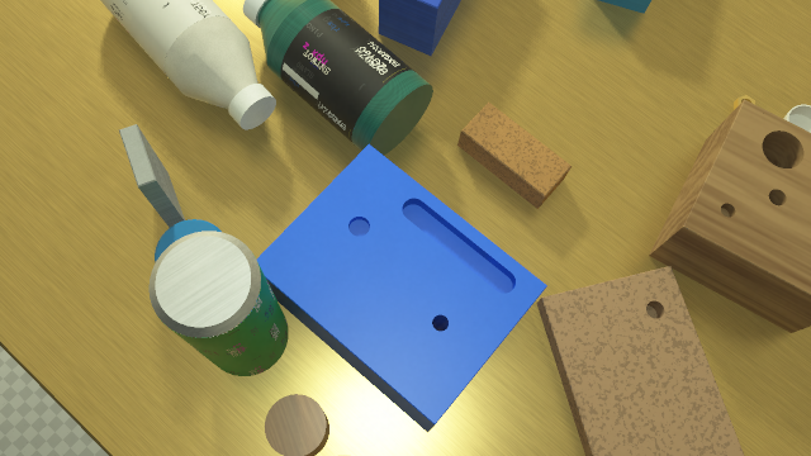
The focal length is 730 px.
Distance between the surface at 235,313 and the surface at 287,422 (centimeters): 10.6
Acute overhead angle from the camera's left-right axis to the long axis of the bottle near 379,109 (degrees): 43
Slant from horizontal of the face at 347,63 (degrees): 11
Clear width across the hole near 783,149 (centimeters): 2.7
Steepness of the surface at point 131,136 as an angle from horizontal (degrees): 1
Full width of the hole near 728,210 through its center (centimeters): 0.9
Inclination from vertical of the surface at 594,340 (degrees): 90
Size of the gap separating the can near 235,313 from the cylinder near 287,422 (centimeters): 2.5
